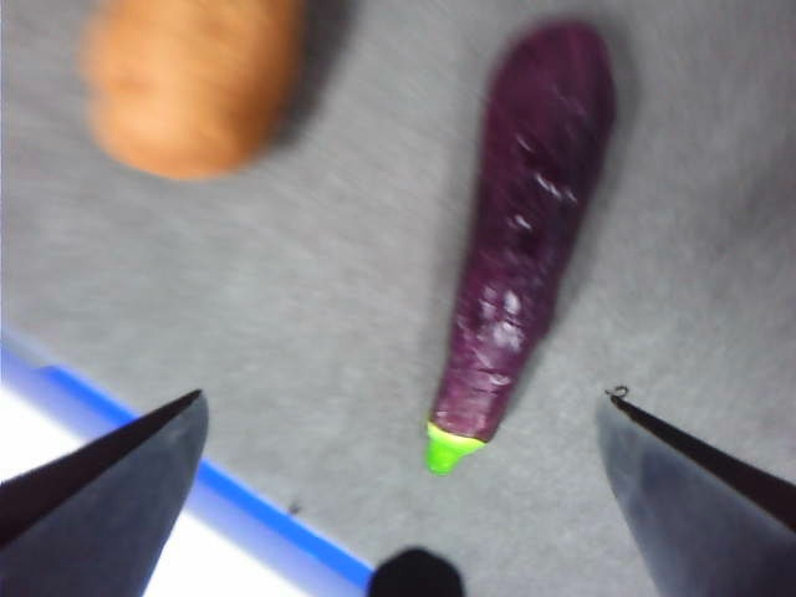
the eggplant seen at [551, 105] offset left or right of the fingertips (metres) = right 0.04
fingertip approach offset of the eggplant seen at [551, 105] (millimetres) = 69
